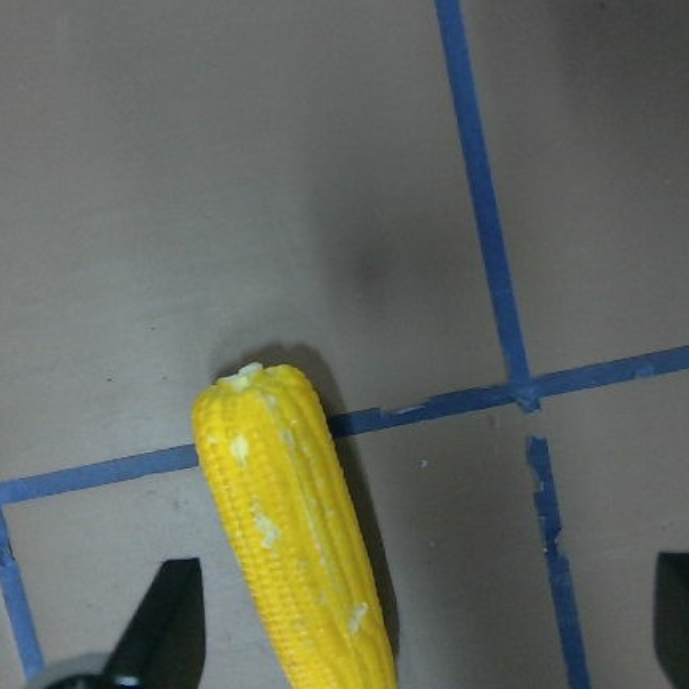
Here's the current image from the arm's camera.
With respect to the gripper tips, the lateral displacement of the corn at (x=267, y=456) is 4.9 cm left.
Along where the gripper points, the separation between its tips and the corn at (x=267, y=456) is 11.0 cm.
